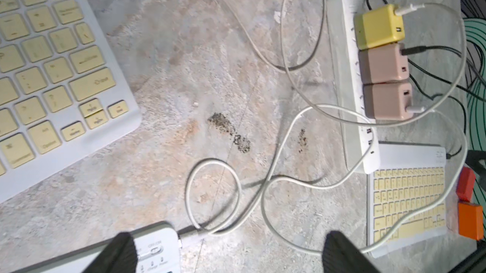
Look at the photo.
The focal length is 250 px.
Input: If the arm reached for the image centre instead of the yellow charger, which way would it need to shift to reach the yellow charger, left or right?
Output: Right.
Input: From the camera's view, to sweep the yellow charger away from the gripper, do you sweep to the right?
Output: Yes.
